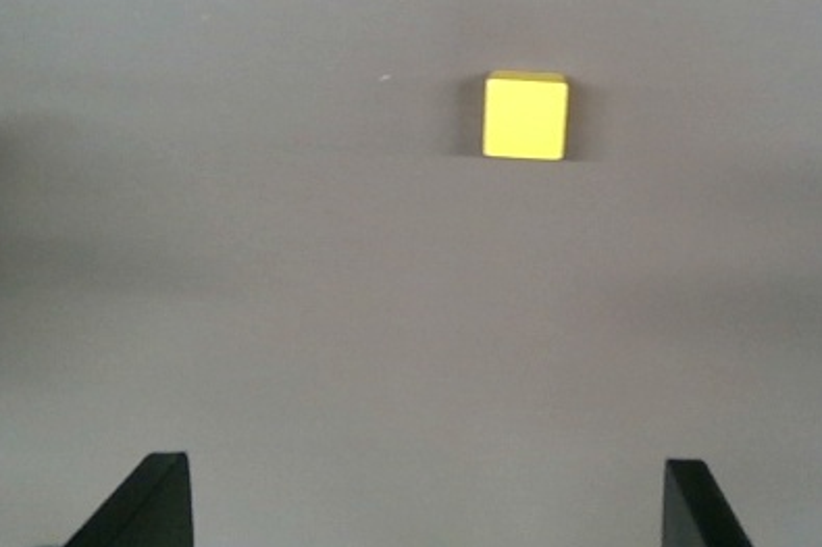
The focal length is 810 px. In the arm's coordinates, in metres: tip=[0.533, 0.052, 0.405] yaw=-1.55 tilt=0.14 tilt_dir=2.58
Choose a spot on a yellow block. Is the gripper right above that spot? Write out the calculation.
Yellow block: pixel (521, 100)
Spot straight below the gripper: (507, 149)
Gap right in the picture ≈ 0.009 m
Gap up in the picture ≈ 0.032 m
Picture right, in the arm's axes = (cos(yaw), sin(yaw)) = (cos(-1.55), sin(-1.55)) = (0.021, -1.000)
Picture up, in the arm's axes = (-sin(yaw), cos(yaw)) = (1.000, 0.021)
Move = gap right * picture right + gap up * picture up = 0.009 * (0.021, -1.000) + 0.032 * (1.000, 0.021) = (0.032, -0.008) m
Goal = tip + move = (0.533, 0.052) + (0.032, -0.008) = (0.565, 0.044) m
Distance to move = sqrt(0.032^2 + (-0.008)^2) = 0.033 m
Lined up (within 0.02 m)? 0.033 >= 0.02, so no
